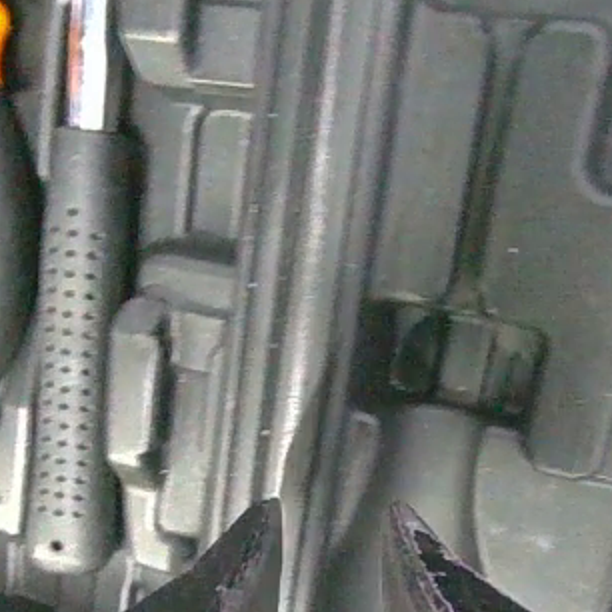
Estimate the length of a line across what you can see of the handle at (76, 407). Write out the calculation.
True span ≈ 10.5 cm
Opposite edges: (68, 573), (91, 130)
Apparent span = √((91 - 68)² + (573 - 130)²) = 444 px
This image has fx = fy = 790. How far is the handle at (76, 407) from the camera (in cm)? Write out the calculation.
Distance = focal length × true span / apparent span = 790 × 10.5 / 444 = 18.7 cm
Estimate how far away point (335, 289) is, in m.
0.148
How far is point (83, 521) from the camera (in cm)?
19.0
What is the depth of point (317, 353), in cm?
15.1
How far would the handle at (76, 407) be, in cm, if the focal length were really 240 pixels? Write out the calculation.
Distance = focal length × true span / apparent span = 240 × 10.5 / 444 = 5.7 cm
